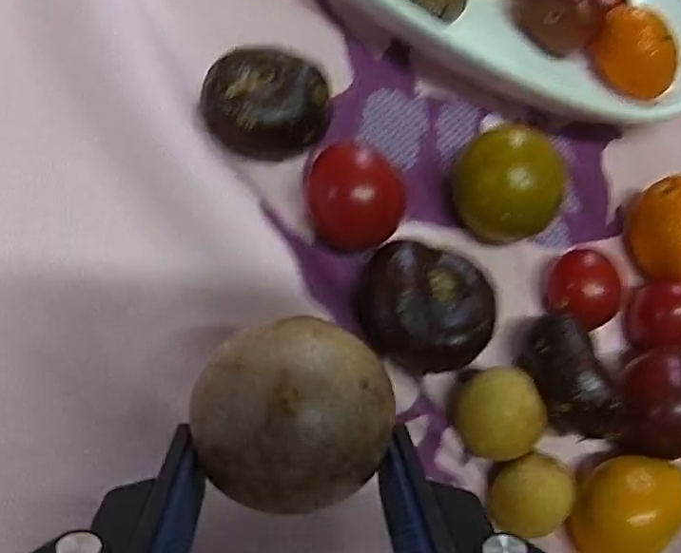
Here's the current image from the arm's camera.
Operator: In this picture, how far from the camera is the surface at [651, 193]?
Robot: 8.4 inches
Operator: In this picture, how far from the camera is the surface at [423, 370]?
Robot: 6.6 inches
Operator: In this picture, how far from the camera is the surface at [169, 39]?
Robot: 7.6 inches
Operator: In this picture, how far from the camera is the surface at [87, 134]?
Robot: 6.7 inches
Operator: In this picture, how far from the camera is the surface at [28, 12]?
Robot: 7.0 inches
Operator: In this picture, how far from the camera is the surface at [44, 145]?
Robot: 6.5 inches
